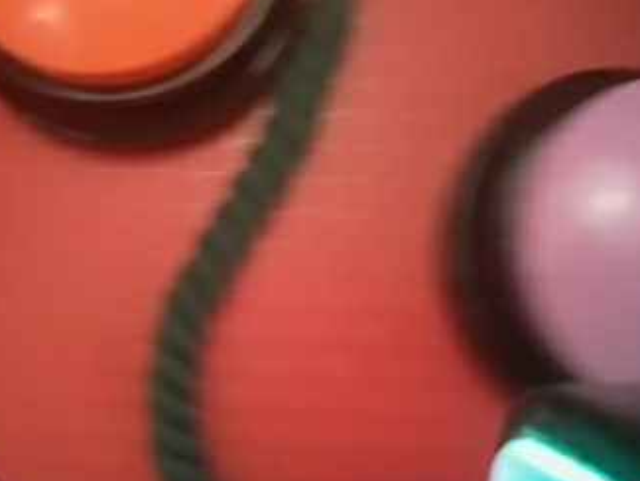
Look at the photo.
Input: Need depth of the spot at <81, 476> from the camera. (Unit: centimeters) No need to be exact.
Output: 15 centimeters
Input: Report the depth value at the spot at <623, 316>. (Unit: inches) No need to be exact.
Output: 5 inches
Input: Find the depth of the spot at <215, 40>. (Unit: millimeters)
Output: 135 millimeters
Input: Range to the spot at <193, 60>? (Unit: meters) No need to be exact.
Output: 0.13 meters
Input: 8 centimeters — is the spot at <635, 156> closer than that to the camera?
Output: no
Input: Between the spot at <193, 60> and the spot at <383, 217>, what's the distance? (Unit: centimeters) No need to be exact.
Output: 6 centimeters
